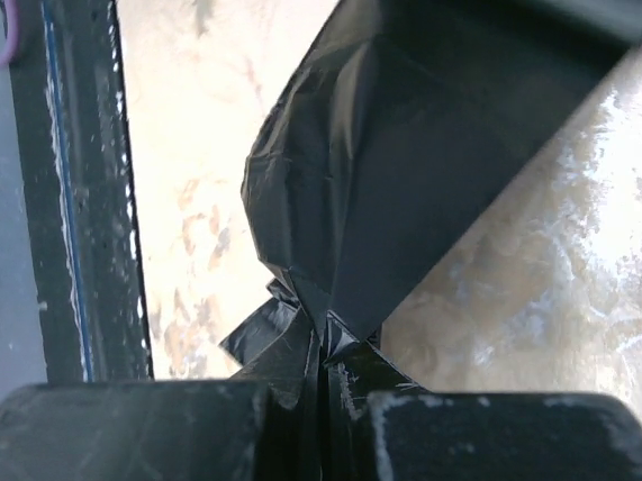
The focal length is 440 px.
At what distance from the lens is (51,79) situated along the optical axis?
314mm

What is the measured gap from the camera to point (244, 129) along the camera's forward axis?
250mm

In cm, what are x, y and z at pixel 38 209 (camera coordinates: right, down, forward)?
(-21.3, -2.3, 33.5)

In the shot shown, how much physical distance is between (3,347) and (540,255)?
1.388ft

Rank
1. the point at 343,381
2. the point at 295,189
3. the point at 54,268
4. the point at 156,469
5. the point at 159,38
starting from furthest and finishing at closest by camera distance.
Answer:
the point at 54,268
the point at 159,38
the point at 295,189
the point at 343,381
the point at 156,469

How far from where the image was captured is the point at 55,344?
0.34m

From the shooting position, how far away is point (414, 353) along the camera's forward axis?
21.6 centimetres

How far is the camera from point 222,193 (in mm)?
262

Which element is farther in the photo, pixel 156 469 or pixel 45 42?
pixel 45 42

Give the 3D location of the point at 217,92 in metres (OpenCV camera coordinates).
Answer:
(-0.059, -0.085, 0.257)

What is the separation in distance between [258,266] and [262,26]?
13.1cm

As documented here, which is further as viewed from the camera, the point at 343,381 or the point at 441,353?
the point at 441,353

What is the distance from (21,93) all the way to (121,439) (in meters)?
0.38

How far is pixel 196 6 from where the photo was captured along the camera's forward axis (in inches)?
10.15

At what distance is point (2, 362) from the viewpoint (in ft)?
1.25

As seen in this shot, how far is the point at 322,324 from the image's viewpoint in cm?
11.2

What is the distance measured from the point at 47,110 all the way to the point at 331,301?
1.003 ft

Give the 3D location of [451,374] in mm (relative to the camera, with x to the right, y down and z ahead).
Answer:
(62, 64, 208)

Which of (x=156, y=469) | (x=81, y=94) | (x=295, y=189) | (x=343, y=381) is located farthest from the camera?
(x=81, y=94)

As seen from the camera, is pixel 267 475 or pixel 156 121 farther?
pixel 156 121

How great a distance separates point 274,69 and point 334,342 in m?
0.18

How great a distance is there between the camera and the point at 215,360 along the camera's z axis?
0.911ft

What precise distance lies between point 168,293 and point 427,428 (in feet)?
0.93
